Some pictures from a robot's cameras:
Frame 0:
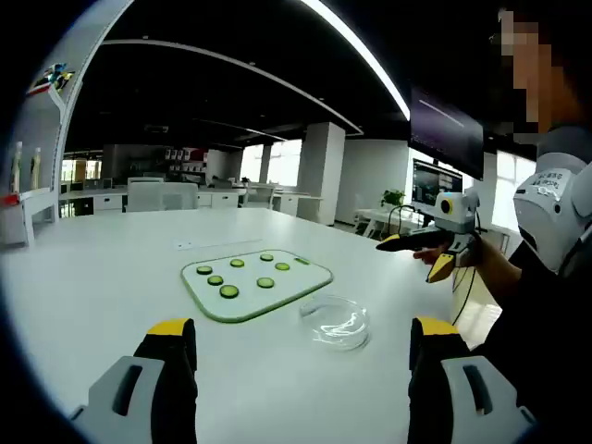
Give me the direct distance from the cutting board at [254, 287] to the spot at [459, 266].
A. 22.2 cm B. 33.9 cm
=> B
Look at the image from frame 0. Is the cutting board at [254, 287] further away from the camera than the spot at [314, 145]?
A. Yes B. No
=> B
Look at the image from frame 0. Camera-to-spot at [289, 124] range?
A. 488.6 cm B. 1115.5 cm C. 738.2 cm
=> A
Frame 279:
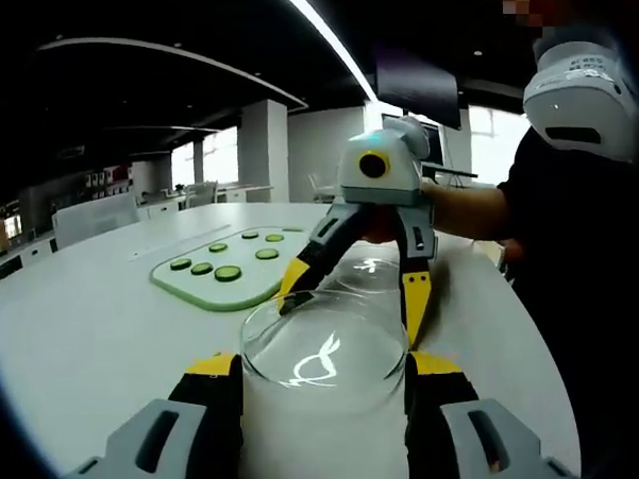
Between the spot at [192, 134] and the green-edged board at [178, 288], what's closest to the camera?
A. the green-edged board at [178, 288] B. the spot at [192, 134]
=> A
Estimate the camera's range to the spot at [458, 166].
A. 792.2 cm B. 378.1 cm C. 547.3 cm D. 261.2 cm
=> B
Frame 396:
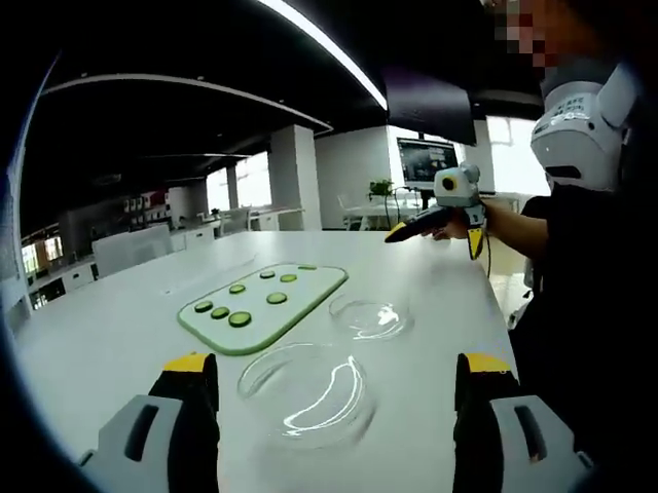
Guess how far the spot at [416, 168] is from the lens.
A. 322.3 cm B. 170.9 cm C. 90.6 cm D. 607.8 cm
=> C
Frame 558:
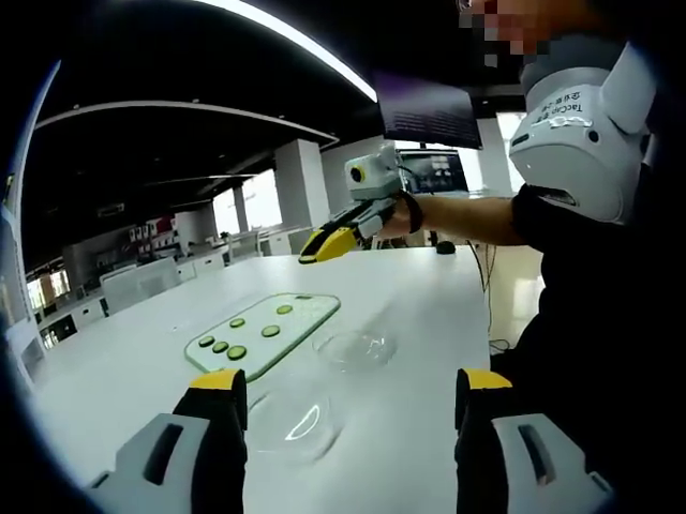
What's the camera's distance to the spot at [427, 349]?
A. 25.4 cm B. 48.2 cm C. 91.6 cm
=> A
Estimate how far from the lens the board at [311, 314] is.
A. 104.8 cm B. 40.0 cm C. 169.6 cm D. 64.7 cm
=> B
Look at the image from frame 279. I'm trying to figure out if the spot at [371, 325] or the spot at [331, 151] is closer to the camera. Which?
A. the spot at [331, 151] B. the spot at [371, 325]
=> B
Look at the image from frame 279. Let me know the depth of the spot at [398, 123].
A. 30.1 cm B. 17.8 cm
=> B
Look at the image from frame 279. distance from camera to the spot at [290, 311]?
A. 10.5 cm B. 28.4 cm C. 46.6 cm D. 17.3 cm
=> D
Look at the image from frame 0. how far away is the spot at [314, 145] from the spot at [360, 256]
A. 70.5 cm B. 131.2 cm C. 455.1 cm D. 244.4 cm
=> C
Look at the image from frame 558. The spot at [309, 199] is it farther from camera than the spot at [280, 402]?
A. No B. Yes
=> B
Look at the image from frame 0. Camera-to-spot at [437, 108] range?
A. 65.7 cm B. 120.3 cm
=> A
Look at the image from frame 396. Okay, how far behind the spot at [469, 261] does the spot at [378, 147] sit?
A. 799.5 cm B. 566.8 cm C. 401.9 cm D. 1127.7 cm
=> C
